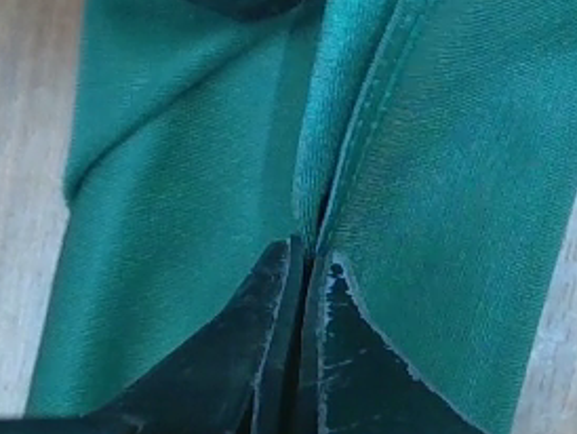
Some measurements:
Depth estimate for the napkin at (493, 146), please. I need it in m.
about 0.151 meters

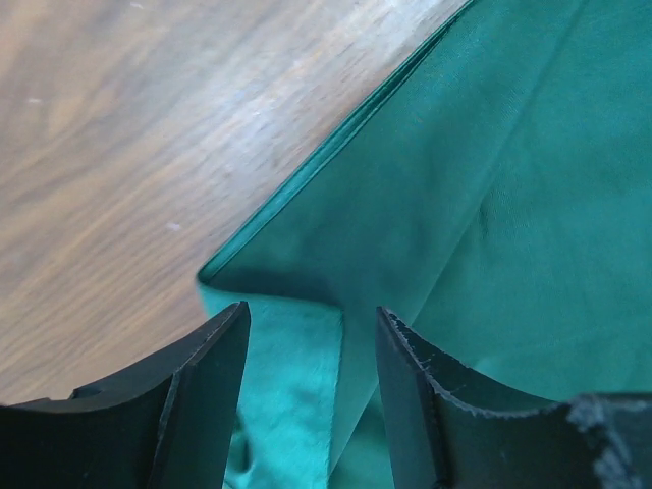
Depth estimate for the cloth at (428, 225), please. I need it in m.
about 0.173 meters

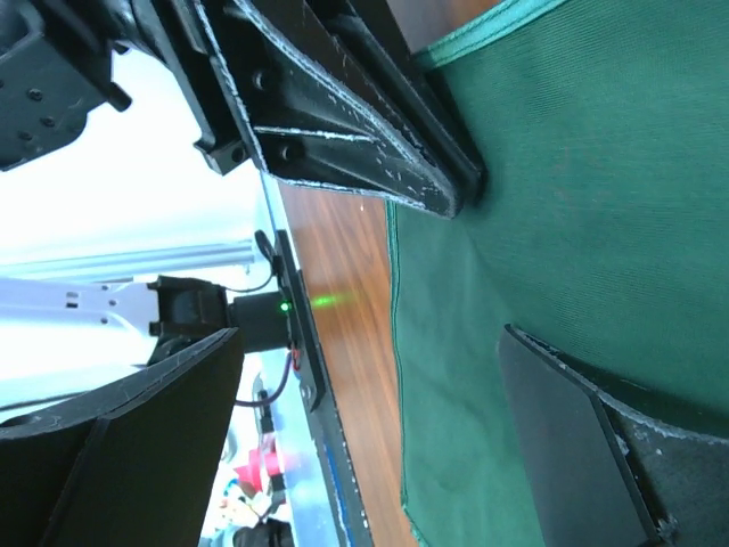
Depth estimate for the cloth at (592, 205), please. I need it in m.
about 0.113 meters

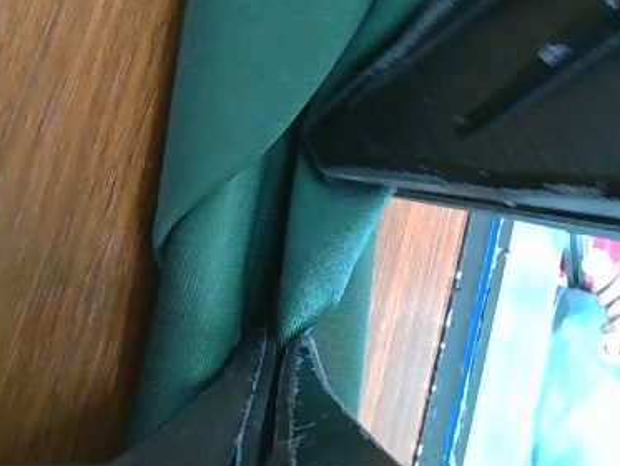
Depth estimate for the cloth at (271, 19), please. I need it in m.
about 0.115 meters

